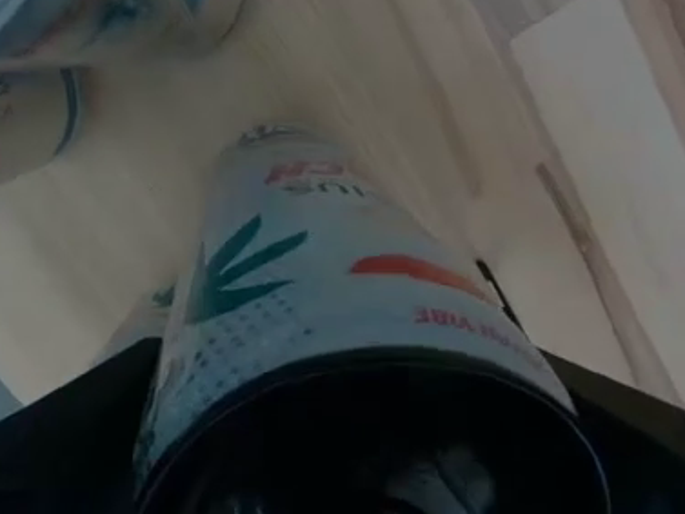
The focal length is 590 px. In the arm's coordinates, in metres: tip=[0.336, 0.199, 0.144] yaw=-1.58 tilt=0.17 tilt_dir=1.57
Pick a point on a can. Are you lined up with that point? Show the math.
Can: pixel (302, 360)
Going straight down, the gripper lands at: (350, 371)
Offset right in the image ≈ -0.002 m
Offset up in the image ≈ 0.024 m
Image right, in the arm's axes = (cos(yaw), sin(yaw)) = (cos(-1.58), sin(-1.58)) = (-0.009, -1.000)
Image up, in the arm's axes = (-sin(yaw), cos(yaw)) = (1.000, -0.009)
Move = offset right × image right + offset up × image up = -0.002 × (-0.009, -1.000) + 0.024 × (1.000, -0.009) = (0.024, 0.002) m
Goal = tip + move = (0.336, 0.199) + (0.024, 0.002) = (0.360, 0.201) m
Length of the move = √(0.024² + 0.002²) = 0.024 m
Lined up (within 0.02 m)? 0.024 ≥ 0.02, so no
